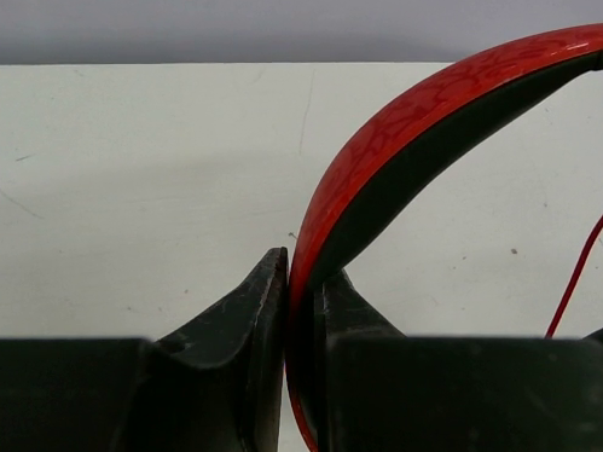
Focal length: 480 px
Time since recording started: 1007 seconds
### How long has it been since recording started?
1007 seconds

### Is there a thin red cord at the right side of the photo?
Yes, a thin red cord is visible on the right.

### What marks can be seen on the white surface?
Thin scratches and small dark specks

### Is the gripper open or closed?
Nearly closed, around the curved band

### In this image, which is closer: the black-and-red headband at <451, 108> or point <567, 22>? Tell me briefly.
Should be the black-and-red headband at <451, 108>.

